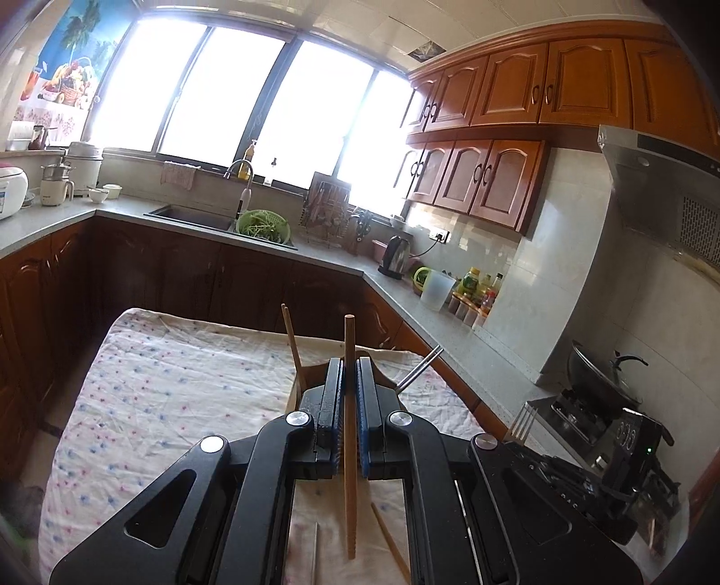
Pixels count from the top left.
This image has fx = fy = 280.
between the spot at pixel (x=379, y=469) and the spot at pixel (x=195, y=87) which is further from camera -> The spot at pixel (x=195, y=87).
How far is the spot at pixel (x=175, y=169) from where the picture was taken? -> About 136 centimetres.
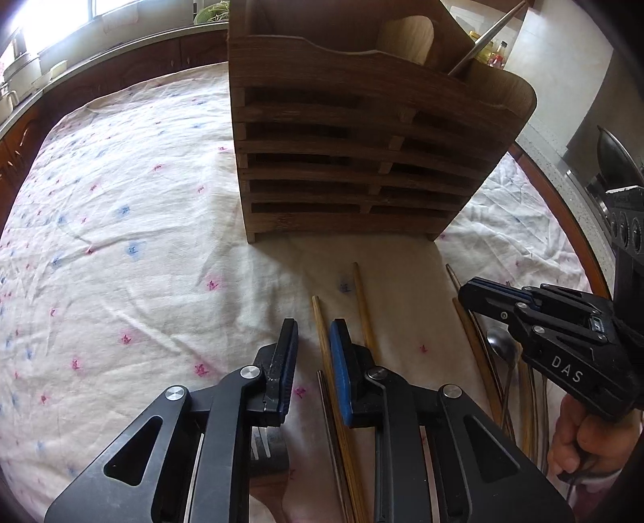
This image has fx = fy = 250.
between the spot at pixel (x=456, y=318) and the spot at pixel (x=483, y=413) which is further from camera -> The spot at pixel (x=456, y=318).
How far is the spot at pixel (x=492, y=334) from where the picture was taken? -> About 14 centimetres.
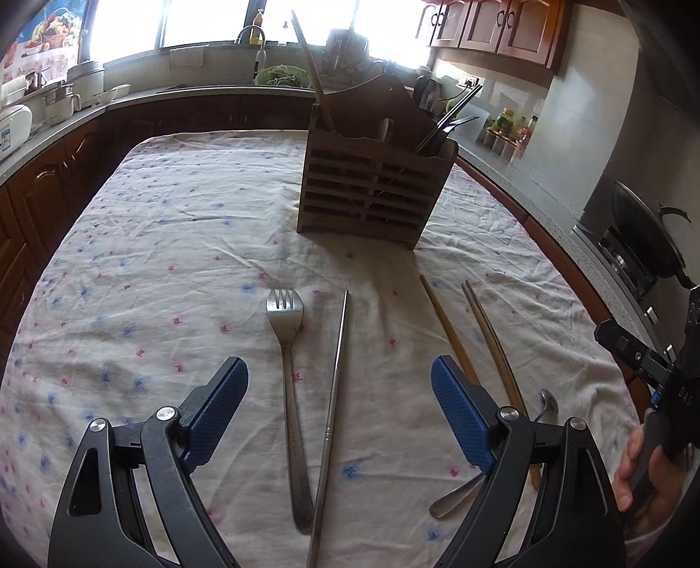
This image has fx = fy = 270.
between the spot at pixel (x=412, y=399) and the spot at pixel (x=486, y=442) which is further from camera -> The spot at pixel (x=412, y=399).
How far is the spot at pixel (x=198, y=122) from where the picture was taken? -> About 95 centimetres.
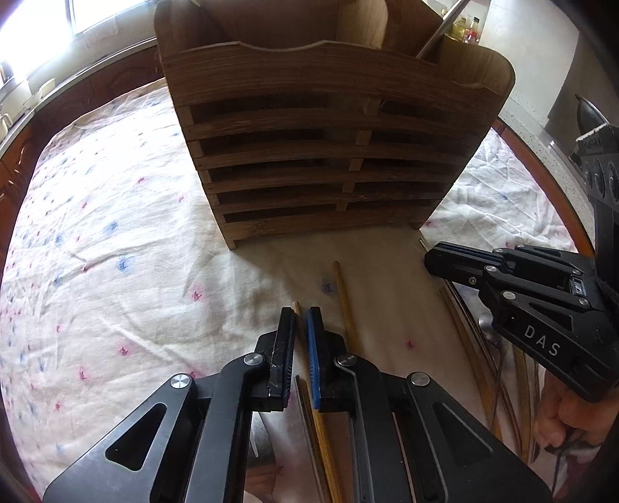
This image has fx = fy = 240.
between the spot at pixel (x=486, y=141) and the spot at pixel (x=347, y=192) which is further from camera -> The spot at pixel (x=486, y=141).
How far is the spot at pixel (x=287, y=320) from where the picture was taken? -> About 11 centimetres.
